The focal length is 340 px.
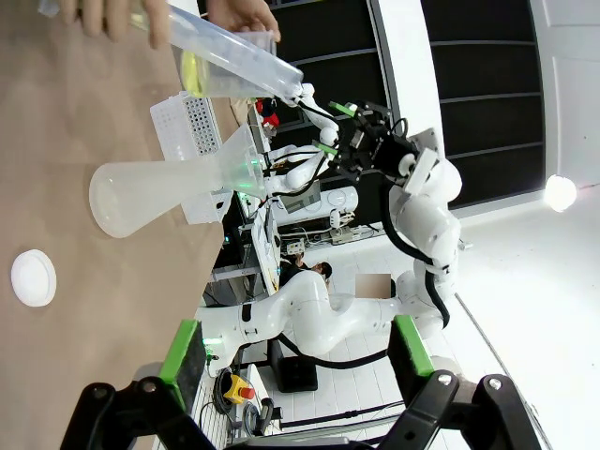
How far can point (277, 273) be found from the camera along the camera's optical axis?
8.535 ft

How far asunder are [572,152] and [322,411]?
526.3 cm

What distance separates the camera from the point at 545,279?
3.384 meters

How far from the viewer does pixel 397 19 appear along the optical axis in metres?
3.588

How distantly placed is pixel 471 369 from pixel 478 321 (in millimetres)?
653

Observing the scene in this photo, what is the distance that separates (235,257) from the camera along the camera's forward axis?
2.965 meters

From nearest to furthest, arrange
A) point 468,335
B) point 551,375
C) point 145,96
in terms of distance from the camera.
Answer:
point 145,96
point 551,375
point 468,335

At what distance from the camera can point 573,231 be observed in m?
3.930

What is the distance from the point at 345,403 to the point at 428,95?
383.4 cm

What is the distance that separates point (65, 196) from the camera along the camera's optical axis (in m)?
0.324

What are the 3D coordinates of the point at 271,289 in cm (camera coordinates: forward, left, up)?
(216.8, 17.4, -37.8)

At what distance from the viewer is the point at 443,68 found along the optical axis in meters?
4.010

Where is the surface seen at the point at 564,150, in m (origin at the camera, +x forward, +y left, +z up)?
(4.227, -4.373, 1.316)

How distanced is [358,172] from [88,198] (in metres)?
0.415

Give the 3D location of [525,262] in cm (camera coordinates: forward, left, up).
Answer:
(377.1, -299.9, -41.4)

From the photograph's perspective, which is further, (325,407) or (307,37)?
(307,37)

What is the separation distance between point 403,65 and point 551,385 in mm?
4014

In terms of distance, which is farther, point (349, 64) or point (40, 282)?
point (349, 64)

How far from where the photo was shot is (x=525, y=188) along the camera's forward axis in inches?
194.95

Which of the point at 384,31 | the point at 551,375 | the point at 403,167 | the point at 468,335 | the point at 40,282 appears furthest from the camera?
the point at 384,31

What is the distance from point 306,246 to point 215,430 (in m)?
4.542

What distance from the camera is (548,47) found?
365.3cm

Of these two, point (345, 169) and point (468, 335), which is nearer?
point (345, 169)
